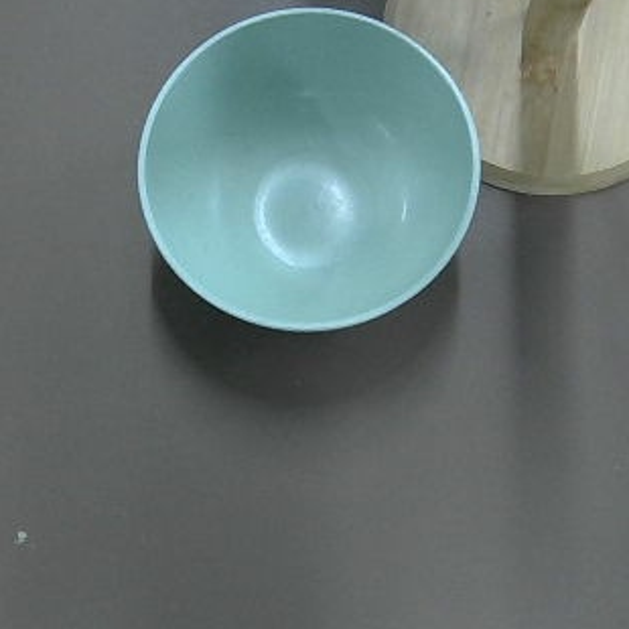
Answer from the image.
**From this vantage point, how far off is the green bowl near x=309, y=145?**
The camera is 0.419 m from the green bowl near x=309, y=145.

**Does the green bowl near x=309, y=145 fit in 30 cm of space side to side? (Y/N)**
Y

